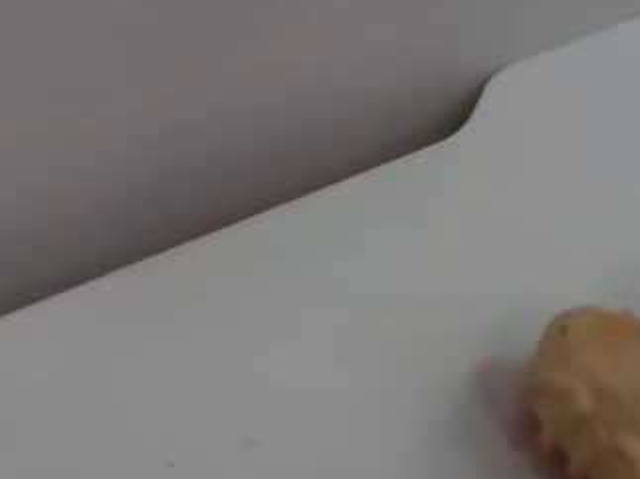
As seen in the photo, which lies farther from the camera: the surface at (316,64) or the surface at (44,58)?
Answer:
It's the surface at (316,64).
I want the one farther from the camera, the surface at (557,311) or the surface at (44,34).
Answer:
The surface at (557,311) lies farther out.
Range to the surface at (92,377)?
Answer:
Around 0.379 meters.
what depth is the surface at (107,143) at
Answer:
Close to 0.400 meters.
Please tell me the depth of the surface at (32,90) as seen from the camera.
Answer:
I'd estimate 0.363 meters.
